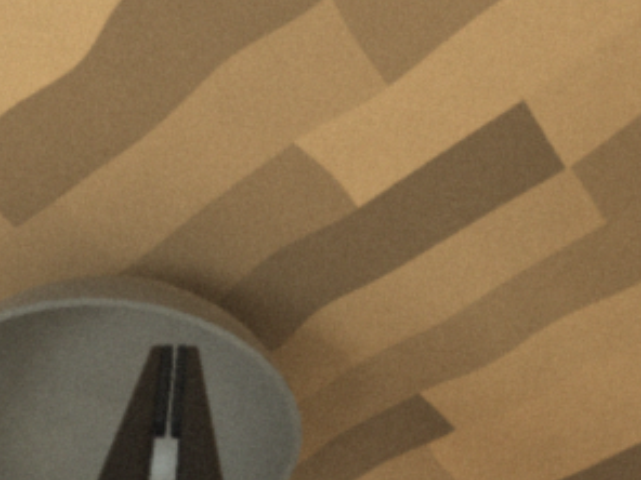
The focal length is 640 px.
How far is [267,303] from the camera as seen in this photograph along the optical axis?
0.259m

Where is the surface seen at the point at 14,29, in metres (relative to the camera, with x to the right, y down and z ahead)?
(-0.093, -0.064, 0.185)

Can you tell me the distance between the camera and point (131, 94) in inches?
7.93

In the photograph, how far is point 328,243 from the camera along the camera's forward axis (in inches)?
9.68

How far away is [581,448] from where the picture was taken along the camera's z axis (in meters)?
0.339

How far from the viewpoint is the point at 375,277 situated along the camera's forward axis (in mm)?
259

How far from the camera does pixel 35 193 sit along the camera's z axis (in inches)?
8.55

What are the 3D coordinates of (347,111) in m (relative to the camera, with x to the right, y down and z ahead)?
(0.009, -0.043, 0.216)

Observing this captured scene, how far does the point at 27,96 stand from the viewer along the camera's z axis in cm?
19.7

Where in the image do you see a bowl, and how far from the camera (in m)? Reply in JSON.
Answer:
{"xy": [68, 398], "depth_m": 0.270}

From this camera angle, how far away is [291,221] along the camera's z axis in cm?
23.8

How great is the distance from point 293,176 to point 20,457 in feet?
0.547
